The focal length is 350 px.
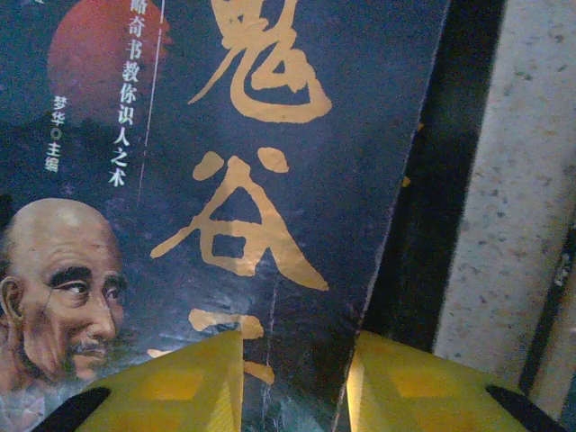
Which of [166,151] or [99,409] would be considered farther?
[166,151]

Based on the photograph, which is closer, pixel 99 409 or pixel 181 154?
pixel 99 409

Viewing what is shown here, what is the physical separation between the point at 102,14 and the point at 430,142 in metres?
0.092

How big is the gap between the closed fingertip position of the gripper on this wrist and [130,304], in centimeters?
4.6

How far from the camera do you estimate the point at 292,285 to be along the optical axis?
8.1cm

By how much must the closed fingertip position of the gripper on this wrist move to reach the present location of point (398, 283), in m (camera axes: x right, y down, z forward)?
(0.030, -0.016, 0.009)

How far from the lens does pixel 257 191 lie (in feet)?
0.270

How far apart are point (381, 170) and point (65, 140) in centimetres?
8.4

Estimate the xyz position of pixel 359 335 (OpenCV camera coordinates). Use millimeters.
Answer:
(17, 28, 85)

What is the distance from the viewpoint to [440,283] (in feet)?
0.322

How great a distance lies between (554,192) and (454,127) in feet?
0.096

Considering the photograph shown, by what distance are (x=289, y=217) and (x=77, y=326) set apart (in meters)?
0.069

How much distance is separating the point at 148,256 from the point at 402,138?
69mm

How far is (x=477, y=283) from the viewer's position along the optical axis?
0.096 meters

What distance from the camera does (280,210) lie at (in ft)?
0.264

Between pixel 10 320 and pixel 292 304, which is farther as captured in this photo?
pixel 10 320

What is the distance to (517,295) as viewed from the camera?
9.3cm

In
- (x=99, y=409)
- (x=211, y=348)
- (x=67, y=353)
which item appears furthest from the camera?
(x=67, y=353)

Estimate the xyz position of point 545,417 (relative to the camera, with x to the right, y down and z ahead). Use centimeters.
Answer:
(4.0, 3.1, 5.4)

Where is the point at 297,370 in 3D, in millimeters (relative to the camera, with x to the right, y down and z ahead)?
(2, 36, 83)

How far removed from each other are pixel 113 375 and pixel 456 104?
0.333 ft

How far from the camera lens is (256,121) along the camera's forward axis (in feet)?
0.265

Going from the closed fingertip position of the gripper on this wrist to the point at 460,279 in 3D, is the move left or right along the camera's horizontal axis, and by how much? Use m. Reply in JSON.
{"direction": "right", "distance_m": 0.046}

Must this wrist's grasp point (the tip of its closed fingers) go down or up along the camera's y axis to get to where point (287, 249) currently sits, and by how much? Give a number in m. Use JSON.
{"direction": "up", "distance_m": 0.028}

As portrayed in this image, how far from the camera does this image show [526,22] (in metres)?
0.087

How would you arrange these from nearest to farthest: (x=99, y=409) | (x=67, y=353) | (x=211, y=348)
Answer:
(x=99, y=409), (x=211, y=348), (x=67, y=353)

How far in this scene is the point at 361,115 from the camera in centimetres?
7.3
